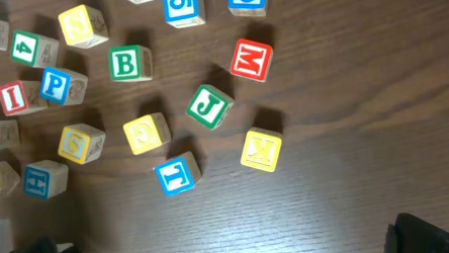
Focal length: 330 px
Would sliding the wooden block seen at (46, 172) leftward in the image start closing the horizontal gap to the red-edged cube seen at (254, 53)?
no
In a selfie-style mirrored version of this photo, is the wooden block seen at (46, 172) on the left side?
no
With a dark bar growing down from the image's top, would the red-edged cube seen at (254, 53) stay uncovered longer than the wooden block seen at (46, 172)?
no
